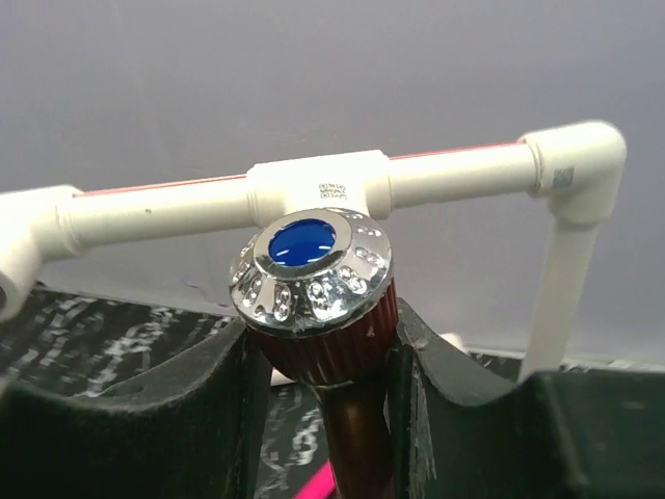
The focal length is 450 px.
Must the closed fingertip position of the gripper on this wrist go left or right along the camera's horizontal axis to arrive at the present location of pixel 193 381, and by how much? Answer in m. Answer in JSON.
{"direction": "left", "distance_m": 0.024}

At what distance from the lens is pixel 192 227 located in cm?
20.3

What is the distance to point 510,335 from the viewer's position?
23.57 inches

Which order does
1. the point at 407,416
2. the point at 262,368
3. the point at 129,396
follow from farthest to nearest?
the point at 262,368
the point at 407,416
the point at 129,396

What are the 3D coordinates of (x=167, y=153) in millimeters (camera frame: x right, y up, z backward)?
(-212, 124, -591)

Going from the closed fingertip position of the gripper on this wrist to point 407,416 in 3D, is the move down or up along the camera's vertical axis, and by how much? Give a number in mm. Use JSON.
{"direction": "down", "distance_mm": 21}

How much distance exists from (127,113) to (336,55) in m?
0.285

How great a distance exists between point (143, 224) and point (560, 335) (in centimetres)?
25.3

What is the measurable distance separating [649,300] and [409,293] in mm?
291

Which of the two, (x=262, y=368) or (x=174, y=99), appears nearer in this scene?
(x=262, y=368)

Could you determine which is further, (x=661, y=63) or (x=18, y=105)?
(x=18, y=105)

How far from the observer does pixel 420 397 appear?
91mm

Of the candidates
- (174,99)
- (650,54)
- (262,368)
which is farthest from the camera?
(174,99)

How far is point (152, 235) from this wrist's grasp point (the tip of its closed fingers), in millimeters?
100

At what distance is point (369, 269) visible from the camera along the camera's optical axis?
0.103 metres

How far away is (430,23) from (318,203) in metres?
0.324

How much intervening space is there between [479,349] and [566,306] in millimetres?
364

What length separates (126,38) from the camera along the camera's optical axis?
0.520 m

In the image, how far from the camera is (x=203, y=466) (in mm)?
85

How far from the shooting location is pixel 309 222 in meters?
0.117

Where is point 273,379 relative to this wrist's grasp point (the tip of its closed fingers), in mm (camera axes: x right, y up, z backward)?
(-73, -148, -428)

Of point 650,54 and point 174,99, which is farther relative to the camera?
point 174,99

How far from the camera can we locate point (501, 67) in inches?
16.81

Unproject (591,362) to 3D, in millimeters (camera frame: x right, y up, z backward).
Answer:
(339, -148, -568)

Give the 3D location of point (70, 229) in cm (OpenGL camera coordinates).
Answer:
(-11.4, 0.9, -20.0)

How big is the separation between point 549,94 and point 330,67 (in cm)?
22.0

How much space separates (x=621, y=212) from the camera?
473 millimetres
